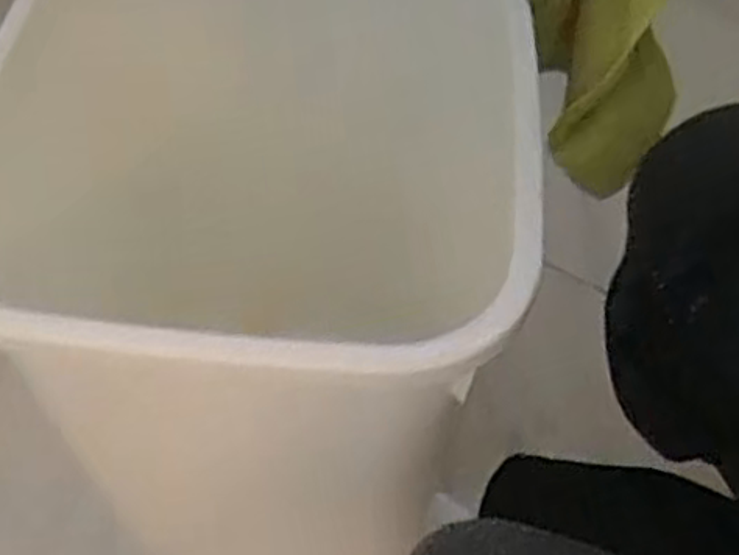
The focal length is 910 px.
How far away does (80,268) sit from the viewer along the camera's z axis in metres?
0.582

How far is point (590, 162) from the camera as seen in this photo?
51.5 centimetres

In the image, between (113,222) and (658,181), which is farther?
(113,222)

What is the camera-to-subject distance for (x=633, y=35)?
1.502ft

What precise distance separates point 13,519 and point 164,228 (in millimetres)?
210

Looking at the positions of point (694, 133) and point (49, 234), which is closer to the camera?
point (694, 133)

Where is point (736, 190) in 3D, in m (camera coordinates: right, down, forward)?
(0.176, -0.043, 0.451)

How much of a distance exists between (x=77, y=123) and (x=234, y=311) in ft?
0.638

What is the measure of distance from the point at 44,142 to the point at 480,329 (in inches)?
12.15

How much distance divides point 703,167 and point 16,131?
14.54 inches

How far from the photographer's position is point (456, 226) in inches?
25.58

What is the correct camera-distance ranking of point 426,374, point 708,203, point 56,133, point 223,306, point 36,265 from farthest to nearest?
point 223,306 → point 36,265 → point 56,133 → point 708,203 → point 426,374

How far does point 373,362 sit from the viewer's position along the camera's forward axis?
12.52 inches

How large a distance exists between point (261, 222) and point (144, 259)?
0.268 feet

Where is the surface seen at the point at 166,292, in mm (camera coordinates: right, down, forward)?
(-140, 10, 621)

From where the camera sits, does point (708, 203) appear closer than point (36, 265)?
Yes

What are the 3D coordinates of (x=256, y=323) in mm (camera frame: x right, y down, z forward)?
(-83, 32, 664)

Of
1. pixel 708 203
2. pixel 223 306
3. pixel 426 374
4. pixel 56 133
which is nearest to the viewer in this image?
pixel 426 374

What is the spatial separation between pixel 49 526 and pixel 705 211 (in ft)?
1.431

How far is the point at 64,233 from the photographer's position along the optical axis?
1.847 ft

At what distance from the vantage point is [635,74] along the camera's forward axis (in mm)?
487

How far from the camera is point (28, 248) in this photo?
0.560 metres

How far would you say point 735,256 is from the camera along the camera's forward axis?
45.4 cm
